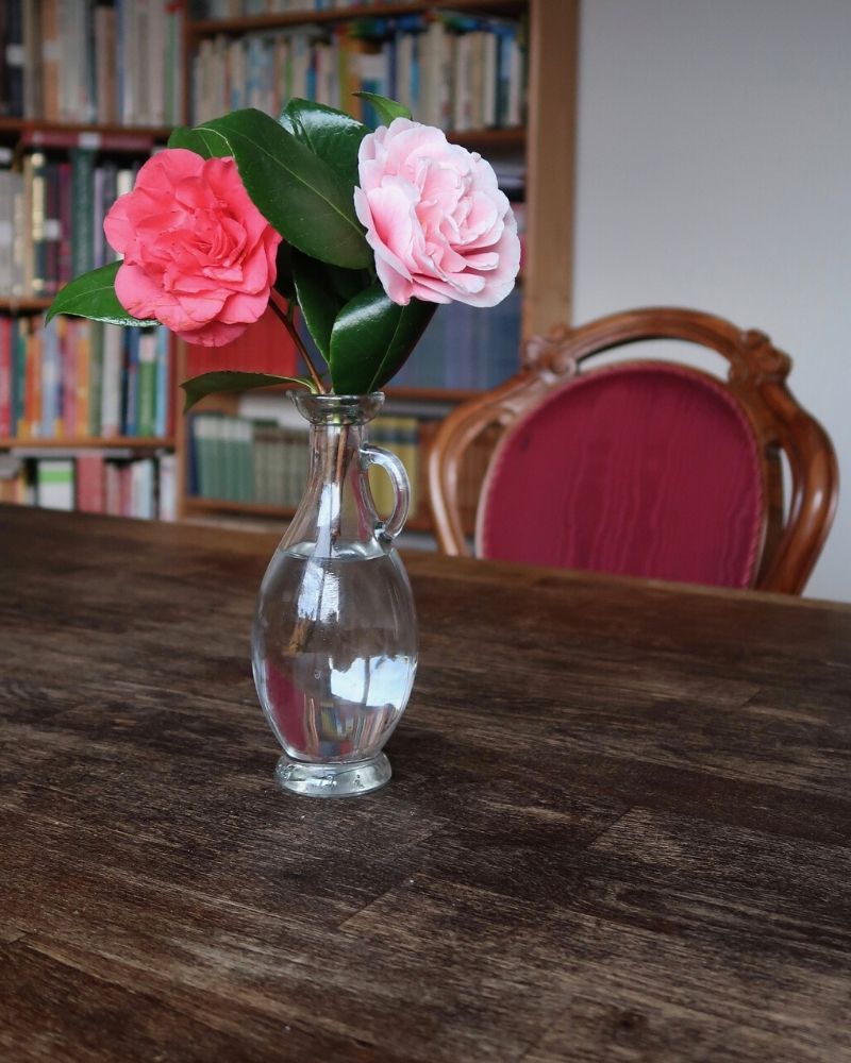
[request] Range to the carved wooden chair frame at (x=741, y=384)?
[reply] 2.30 metres
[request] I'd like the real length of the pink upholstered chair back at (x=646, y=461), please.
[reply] 0.49 metres
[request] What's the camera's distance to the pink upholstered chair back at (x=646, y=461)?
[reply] 2.36 metres
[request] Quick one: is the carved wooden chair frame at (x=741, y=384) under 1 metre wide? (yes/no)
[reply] yes
